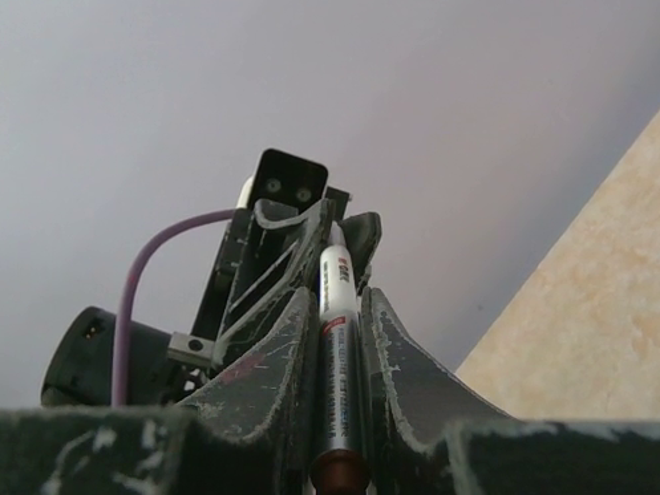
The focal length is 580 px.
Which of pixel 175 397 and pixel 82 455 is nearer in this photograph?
pixel 82 455

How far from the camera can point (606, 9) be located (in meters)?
0.685

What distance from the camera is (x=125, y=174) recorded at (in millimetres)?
661

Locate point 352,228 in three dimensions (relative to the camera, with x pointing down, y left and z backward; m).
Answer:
(-0.006, -0.008, -0.195)

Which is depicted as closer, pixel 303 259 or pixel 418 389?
pixel 418 389

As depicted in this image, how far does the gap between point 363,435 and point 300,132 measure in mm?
599

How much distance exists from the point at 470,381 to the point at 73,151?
526 millimetres

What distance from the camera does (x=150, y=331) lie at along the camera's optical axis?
12.64 inches

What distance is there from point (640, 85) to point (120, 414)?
2.707ft

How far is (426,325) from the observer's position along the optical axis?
0.753 meters

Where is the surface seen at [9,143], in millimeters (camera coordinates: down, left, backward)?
(-113, 349, -637)

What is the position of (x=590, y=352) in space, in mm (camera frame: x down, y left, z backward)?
(102, -254, -550)

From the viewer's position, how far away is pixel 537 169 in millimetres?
721

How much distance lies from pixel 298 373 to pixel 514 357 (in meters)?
0.597

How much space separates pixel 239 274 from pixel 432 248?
0.499 meters

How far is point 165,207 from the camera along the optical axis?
0.675m

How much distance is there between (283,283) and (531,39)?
61.2cm

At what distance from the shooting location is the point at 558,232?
745mm

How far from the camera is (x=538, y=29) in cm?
68.0

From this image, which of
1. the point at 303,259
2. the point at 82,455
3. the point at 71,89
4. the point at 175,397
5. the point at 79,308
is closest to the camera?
the point at 82,455

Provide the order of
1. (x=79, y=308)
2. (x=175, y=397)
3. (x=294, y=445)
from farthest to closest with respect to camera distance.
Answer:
(x=79, y=308), (x=175, y=397), (x=294, y=445)

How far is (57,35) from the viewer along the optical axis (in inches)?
24.28

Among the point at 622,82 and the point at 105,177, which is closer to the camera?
the point at 105,177
